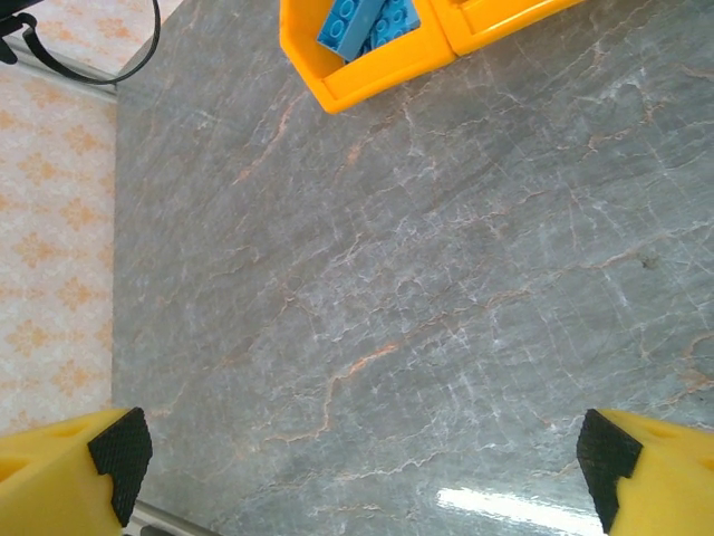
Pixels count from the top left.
Question: How far off are the gripper fingertips from the blue lego at pixel (x=350, y=19)? Tell me briefly.
Answer: Around 32.4 cm, I'd say.

